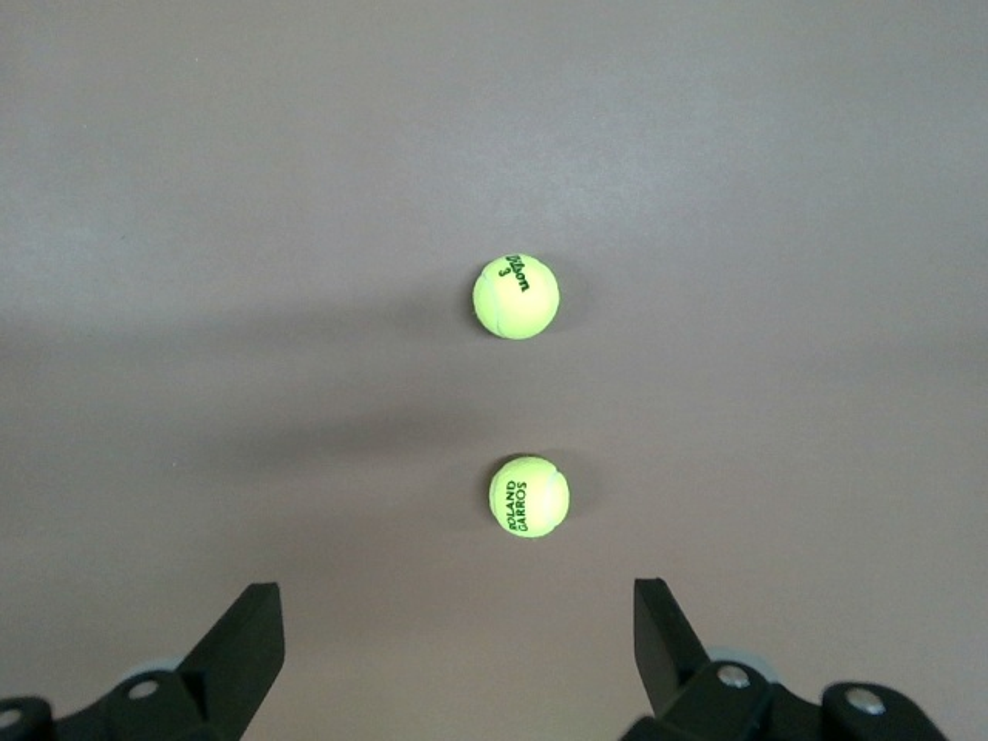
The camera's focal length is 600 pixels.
the tennis ball near (x=516, y=292) how wide
About 6.6 centimeters

